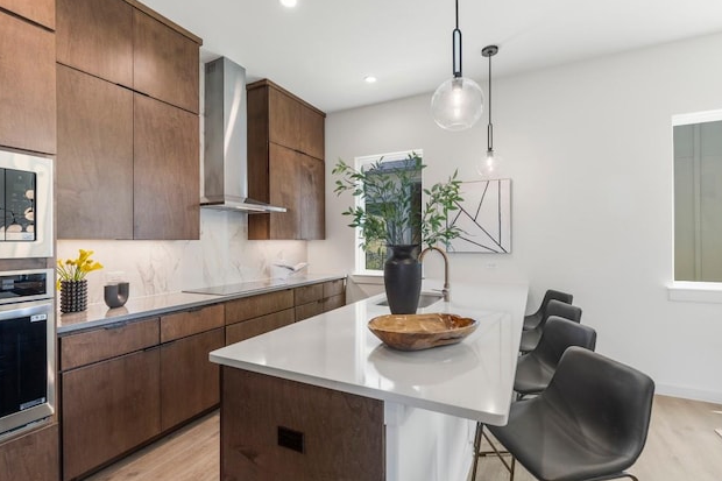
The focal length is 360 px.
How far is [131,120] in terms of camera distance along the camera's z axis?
2.39m

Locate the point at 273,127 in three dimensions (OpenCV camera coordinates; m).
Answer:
(-0.92, -1.18, 3.71)

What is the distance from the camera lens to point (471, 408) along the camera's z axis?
0.91m

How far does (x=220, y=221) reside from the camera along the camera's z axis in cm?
353

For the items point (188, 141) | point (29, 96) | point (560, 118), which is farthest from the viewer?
point (560, 118)

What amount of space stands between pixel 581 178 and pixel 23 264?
3.94 meters

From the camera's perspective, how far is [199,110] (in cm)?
317

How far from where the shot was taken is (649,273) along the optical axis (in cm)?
305

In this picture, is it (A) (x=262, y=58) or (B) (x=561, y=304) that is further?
(A) (x=262, y=58)

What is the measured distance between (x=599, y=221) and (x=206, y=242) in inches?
142

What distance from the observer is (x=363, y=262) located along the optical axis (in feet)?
14.8

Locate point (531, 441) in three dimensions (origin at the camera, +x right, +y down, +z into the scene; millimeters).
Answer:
(643, 759, 1355)

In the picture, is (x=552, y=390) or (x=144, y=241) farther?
(x=144, y=241)

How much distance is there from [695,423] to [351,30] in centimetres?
381

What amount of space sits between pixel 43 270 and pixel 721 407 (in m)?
4.49

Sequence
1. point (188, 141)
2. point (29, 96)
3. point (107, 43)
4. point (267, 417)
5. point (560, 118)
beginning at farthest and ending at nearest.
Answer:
point (560, 118) → point (188, 141) → point (107, 43) → point (29, 96) → point (267, 417)

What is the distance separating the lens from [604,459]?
1.22 metres

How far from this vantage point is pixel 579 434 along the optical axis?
1390mm

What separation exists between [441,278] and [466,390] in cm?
298

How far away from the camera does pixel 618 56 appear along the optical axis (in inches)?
124

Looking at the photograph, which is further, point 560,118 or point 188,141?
point 560,118

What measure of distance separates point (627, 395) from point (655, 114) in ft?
9.41

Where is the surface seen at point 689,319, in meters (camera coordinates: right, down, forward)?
(2.68, 0.65, 2.93)
